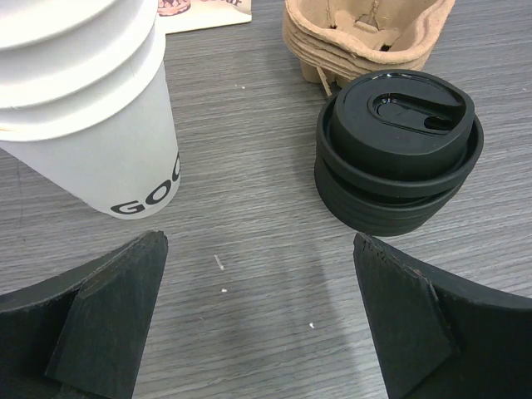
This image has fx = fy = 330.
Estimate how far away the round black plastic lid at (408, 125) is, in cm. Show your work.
Physical size ~ 6.7 cm
Edge pixels: (334, 108), (466, 140)
Size in pixels = sqrt((466 - 334)**2 + (140 - 108)**2) = 136 px
Depth = focal length * physical size / size in pixels = 330 * 6.7 / 136 = 16.3 cm
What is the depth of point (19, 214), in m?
0.211
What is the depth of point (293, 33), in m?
0.218
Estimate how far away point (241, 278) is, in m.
0.199
